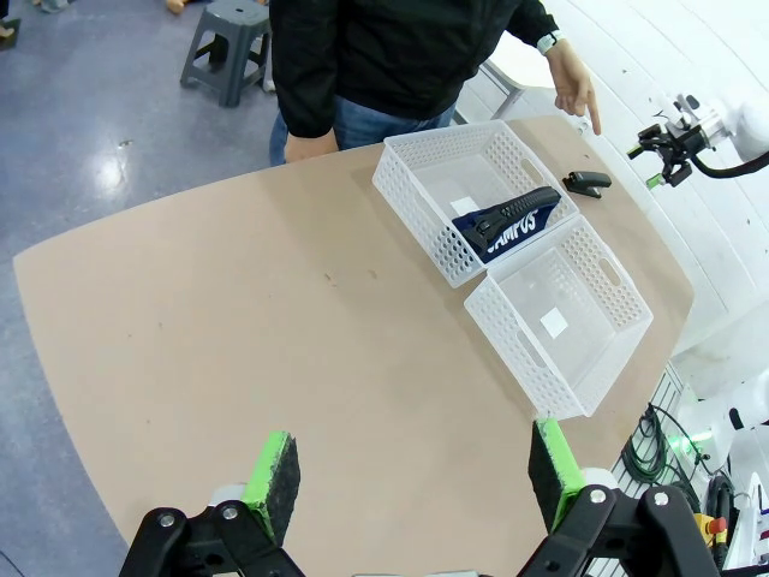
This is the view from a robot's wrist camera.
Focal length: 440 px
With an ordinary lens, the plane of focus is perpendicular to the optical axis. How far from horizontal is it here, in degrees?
38 degrees

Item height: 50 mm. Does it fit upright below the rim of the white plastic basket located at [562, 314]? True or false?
true

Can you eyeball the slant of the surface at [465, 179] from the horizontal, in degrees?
1 degree

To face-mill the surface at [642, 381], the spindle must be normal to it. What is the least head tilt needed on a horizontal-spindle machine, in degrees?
90 degrees

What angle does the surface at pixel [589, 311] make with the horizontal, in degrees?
2 degrees

